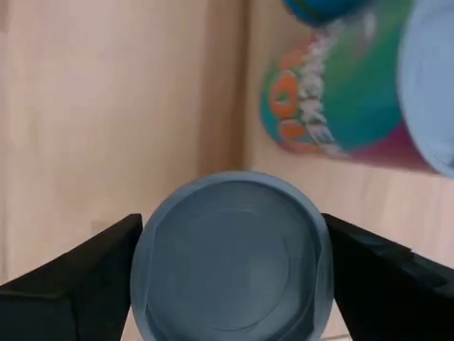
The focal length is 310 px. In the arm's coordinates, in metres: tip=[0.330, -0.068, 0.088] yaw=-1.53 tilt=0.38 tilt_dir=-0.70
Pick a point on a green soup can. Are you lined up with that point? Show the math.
Green soup can: pixel (338, 108)
Spot straight below the gripper: (231, 225)
Gap right in the image ≈ 0.042 m
Gap up in the image ≈ 0.041 m
Image right, in the arm's axes = (cos(yaw), sin(yaw)) = (cos(-1.53), sin(-1.53)) = (0.041, -0.999)
Image up, in the arm's axes = (-sin(yaw), cos(yaw)) = (0.999, 0.041)
Move = gap right × image right + gap up × image up = 0.042 × (0.041, -0.999) + 0.041 × (0.999, 0.041) = (0.043, -0.040) m
Goal = tip + move = (0.330, -0.068) + (0.043, -0.040) = (0.373, -0.108) m
Length of the move = √(0.043² + (-0.040)²) = 0.059 m
Lined up (within 0.02 m)? 0.059 ≥ 0.02, so no
